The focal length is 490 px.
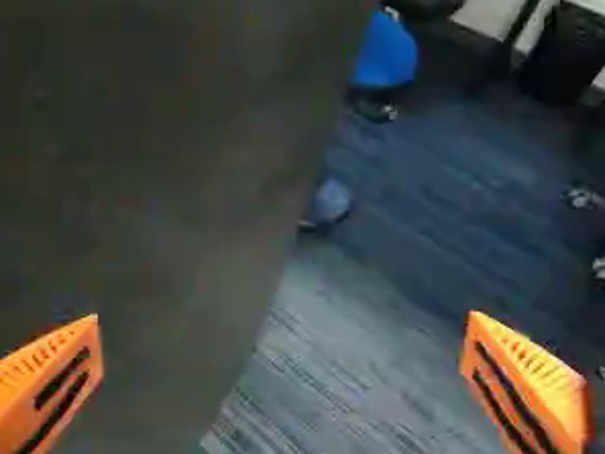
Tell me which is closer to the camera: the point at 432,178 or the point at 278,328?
the point at 278,328

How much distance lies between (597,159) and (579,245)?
0.684 meters

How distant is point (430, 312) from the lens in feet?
4.470

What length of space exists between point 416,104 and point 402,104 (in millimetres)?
78

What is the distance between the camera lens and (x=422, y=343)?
128.7 centimetres

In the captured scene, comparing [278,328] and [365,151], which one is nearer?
[278,328]

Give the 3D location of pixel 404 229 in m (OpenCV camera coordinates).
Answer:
(0.320, 0.004, 1.582)

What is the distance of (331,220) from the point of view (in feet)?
4.667

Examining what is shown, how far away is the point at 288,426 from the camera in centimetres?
104.0

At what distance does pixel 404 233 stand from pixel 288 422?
744 mm

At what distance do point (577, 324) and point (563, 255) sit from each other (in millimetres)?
296

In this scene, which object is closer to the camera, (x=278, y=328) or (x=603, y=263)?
(x=278, y=328)

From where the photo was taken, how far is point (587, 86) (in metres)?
2.488

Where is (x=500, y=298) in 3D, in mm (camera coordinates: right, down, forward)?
(571, 206, 1469)

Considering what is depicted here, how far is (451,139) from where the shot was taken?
2.050 meters

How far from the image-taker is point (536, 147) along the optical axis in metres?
2.172

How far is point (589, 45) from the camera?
231.3 cm

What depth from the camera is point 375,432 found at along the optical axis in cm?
108.3

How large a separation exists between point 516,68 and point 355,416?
2.289 meters

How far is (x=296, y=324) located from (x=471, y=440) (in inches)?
18.43

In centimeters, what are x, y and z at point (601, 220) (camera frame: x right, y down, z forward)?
(111.1, -2.6, 189.3)
